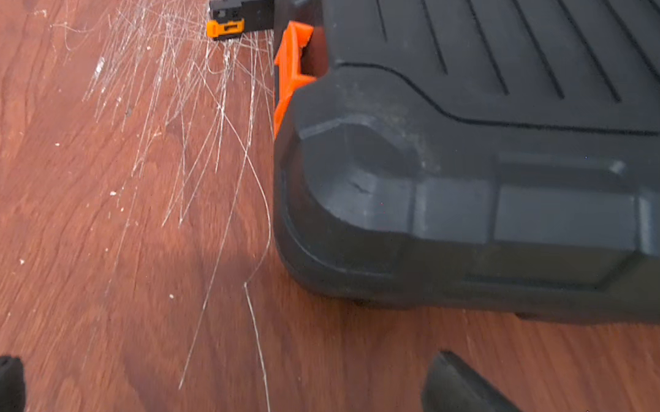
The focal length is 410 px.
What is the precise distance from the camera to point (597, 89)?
0.147 metres

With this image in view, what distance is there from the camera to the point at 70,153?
180 millimetres

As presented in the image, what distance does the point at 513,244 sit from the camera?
0.122 m

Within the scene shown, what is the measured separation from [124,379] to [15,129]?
132mm

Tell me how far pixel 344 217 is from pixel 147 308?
0.096 meters

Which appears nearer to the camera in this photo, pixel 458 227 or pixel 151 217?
pixel 458 227

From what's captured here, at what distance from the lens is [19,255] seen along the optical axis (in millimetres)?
156

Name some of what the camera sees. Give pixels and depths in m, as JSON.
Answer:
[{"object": "closed black tool case", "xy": [550, 37], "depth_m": 0.154}]

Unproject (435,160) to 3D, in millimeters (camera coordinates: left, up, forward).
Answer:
(-27, 13, 122)

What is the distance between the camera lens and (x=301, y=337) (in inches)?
6.64

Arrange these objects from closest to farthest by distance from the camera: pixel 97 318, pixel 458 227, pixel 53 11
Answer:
pixel 458 227 < pixel 97 318 < pixel 53 11

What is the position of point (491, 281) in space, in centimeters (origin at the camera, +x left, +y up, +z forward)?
(-4.3, -1.8, 13.6)

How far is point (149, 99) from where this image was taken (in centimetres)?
20.2

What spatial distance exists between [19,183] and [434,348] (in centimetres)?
19.1

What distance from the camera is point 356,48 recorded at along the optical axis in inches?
5.39

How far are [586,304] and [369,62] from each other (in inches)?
3.55

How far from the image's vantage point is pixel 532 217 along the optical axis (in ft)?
0.403

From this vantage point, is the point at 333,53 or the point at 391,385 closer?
the point at 333,53
